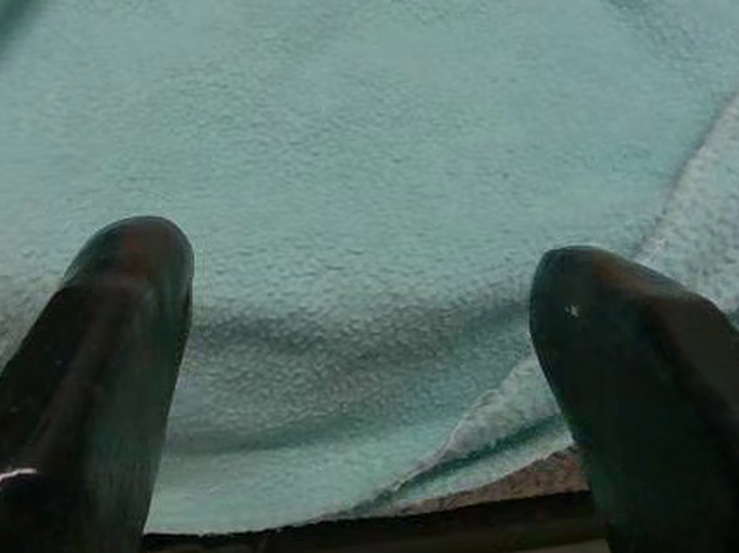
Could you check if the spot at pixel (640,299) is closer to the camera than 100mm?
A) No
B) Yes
B
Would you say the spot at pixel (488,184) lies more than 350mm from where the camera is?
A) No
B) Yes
A
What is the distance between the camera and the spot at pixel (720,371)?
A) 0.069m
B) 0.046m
A
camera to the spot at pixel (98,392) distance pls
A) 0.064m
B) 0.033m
A
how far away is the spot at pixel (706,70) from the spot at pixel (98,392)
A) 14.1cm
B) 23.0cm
B
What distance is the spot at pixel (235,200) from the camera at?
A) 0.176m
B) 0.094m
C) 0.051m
A
